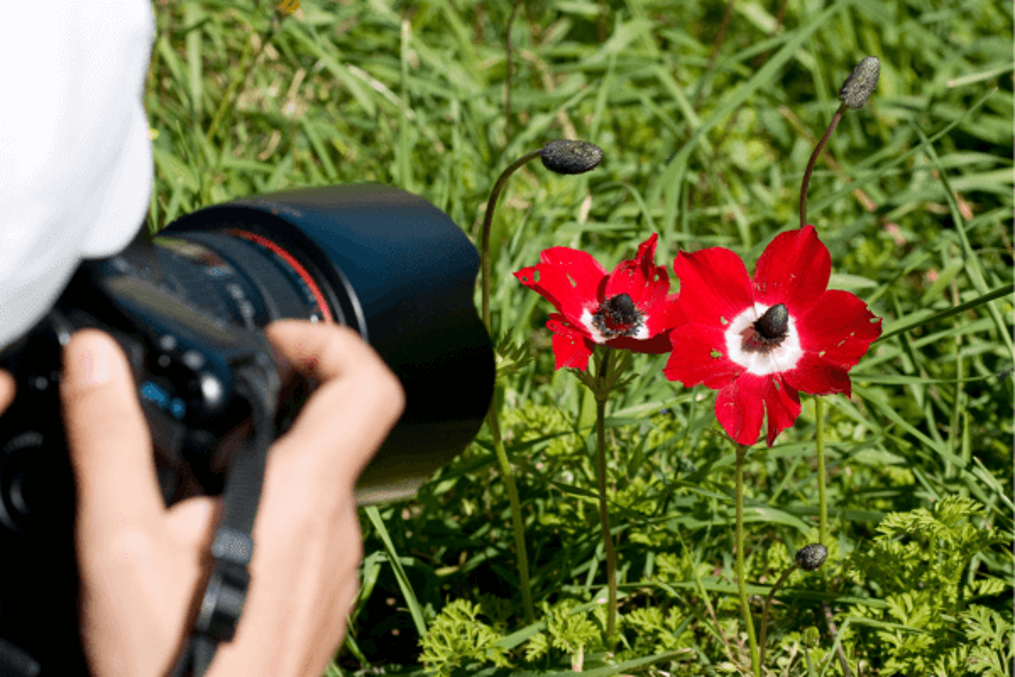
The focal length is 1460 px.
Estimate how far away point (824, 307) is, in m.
0.45
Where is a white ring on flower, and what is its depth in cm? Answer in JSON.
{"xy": [767, 357], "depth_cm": 45.6}
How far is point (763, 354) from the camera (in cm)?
45.7
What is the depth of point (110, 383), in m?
0.36
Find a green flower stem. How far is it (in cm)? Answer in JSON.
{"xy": [603, 503], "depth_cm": 47.4}
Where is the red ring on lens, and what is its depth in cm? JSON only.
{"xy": [293, 266], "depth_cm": 41.0}
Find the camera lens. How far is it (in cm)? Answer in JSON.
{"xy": [362, 293], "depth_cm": 40.6}
